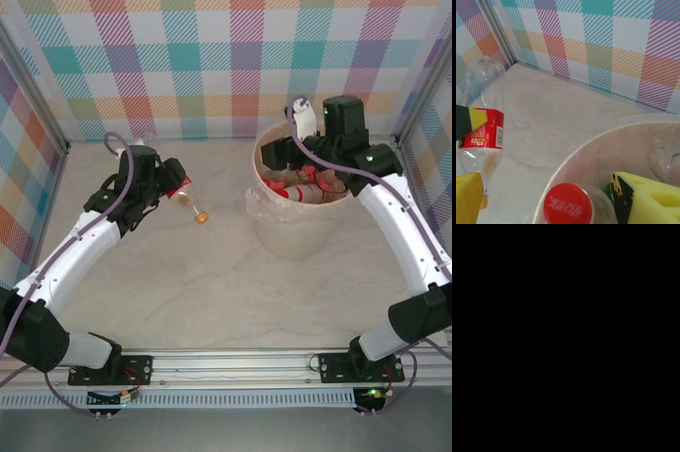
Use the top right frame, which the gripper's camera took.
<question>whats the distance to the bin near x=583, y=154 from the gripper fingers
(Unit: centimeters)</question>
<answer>approx. 13.3 centimeters</answer>
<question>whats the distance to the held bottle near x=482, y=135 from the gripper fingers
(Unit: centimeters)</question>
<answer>approx. 21.6 centimeters</answer>
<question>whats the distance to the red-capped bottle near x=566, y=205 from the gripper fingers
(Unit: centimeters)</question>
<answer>approx. 3.0 centimeters</answer>
